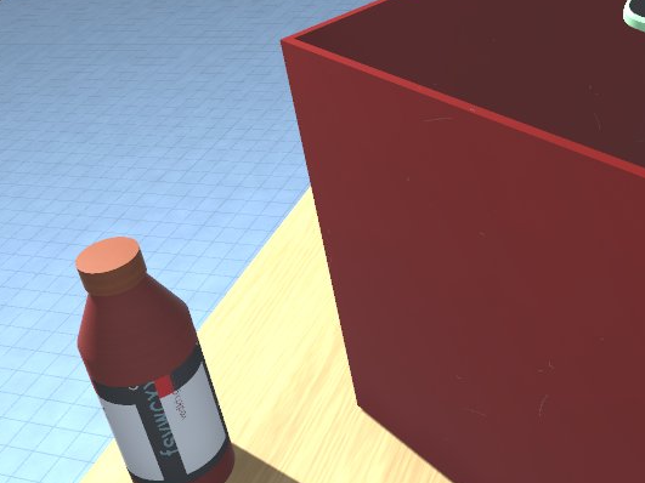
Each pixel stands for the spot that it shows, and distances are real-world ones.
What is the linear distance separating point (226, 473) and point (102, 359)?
10.5 cm

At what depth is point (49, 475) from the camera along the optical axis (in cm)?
157.9

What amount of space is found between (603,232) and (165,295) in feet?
0.771

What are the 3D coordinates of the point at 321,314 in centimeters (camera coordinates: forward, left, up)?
(61.8, 0.1, -4.8)

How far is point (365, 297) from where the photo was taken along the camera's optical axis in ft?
1.524

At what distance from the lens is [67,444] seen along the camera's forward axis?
163.3 centimetres

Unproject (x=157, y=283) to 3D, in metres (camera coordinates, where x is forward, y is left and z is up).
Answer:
(0.463, 0.080, -0.020)

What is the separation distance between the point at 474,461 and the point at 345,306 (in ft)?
0.336

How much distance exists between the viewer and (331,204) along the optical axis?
1.475 ft

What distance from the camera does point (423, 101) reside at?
34.8 centimetres

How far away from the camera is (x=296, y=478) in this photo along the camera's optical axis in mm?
501

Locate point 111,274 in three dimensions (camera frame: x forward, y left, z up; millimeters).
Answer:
(436, 96, -15)

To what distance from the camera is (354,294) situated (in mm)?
473

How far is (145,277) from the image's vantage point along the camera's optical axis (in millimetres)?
455

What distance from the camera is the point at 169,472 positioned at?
486 millimetres
